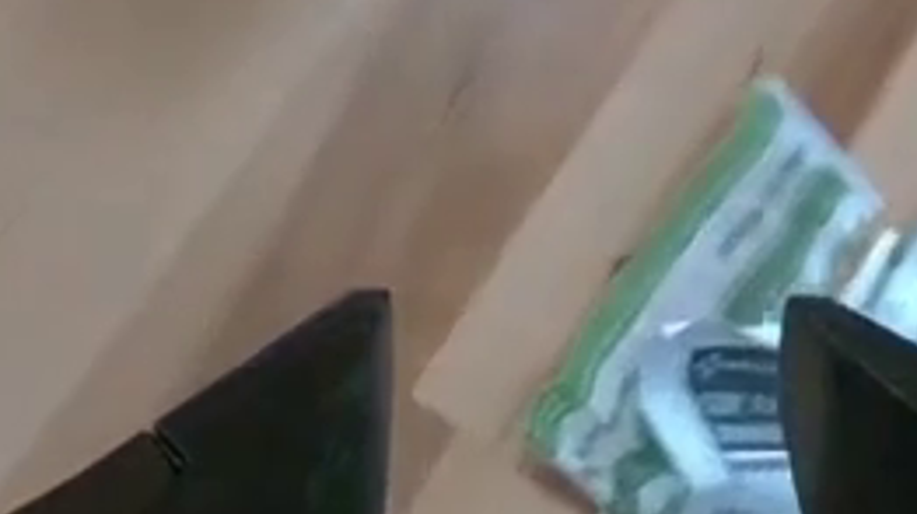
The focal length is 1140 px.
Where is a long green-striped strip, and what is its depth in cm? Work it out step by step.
Pixel: (743, 145)
Opposite edges: (529, 434), (775, 94)
Apparent span = sqrt((775 - 529)^2 + (434 - 94)^2) = 420 px
Real span: about 7.6 cm
Depth = focal length * real span / apparent span = 1140 * 7.6 / 420 = 20.6 cm
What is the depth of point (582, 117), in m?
0.200
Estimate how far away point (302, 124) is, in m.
0.187
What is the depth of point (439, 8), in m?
0.195
